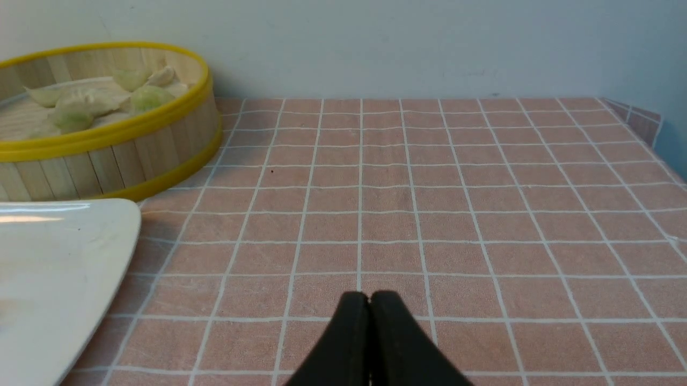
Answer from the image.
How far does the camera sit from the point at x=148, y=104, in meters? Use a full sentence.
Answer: The point at x=148, y=104 is at a depth of 0.500 m.
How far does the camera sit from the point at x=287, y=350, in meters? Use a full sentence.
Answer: The point at x=287, y=350 is at a depth of 0.293 m.
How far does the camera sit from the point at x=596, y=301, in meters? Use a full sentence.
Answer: The point at x=596, y=301 is at a depth of 0.321 m.
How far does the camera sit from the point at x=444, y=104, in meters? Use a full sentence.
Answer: The point at x=444, y=104 is at a depth of 0.595 m.
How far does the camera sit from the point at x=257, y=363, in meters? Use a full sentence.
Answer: The point at x=257, y=363 is at a depth of 0.286 m.
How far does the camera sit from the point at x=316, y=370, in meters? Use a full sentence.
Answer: The point at x=316, y=370 is at a depth of 0.081 m.
